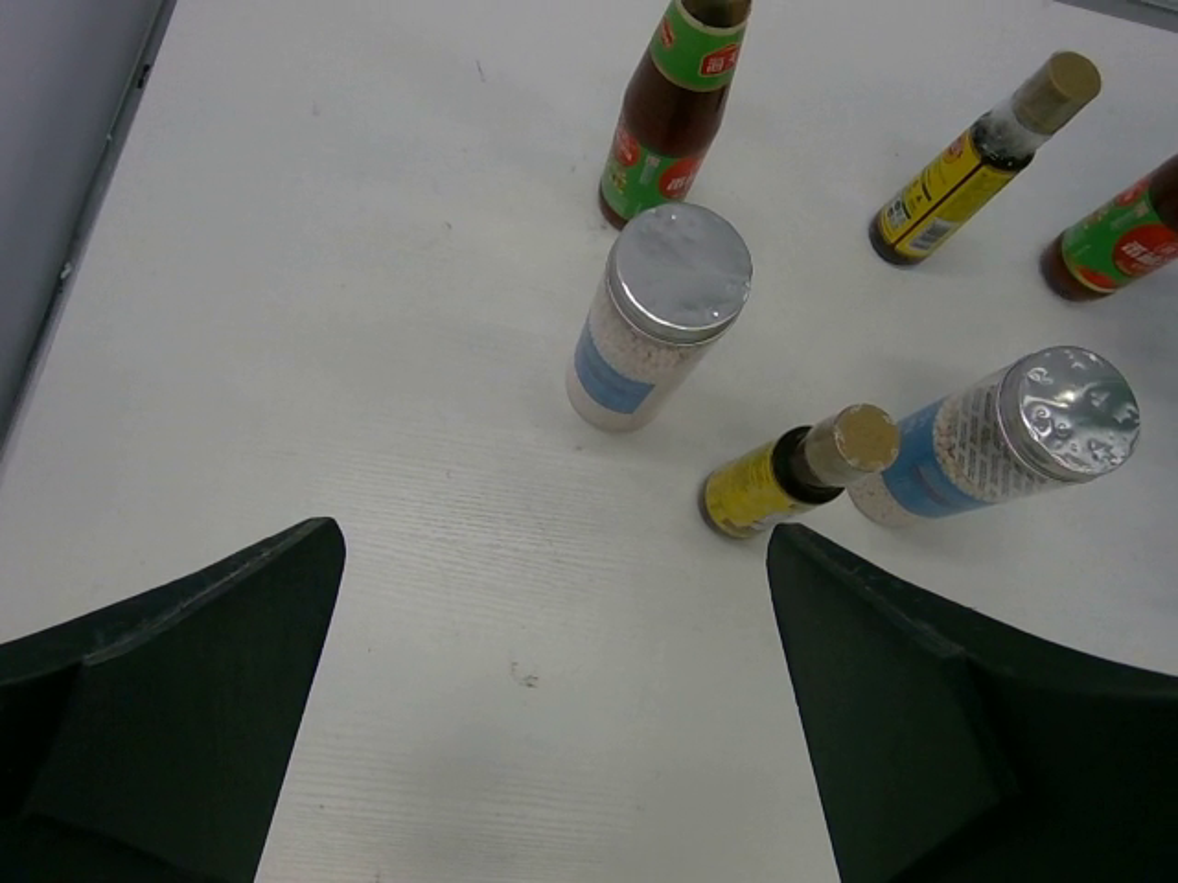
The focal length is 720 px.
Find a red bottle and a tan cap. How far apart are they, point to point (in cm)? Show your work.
Red bottle: at (676, 92), depth ≈ 32.5 cm
Tan cap: at (1064, 83), depth ≈ 33.2 cm
Gap across the image ≈ 18.3 cm
Depth gap = 33.2 − 32.5 = 0.7 cm
Distance = √(gap across the image² + depth gap²) = √(18.3² + 0.7²) = 18.3 cm
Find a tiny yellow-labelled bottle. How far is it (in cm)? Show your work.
Location: (796, 473)
Opposite edges: (782, 437), (817, 506)
Size in pixels = √((817 − 782)² + (506 − 437)²) = 77 px
Physical size ≈ 3.3 cm
Distance from the camera = focal length × physical size ÷ size in pixels = 720 × 3.3 ÷ 77 = 30.9 cm
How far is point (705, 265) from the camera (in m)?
0.279
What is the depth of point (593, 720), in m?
0.376
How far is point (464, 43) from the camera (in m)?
0.463
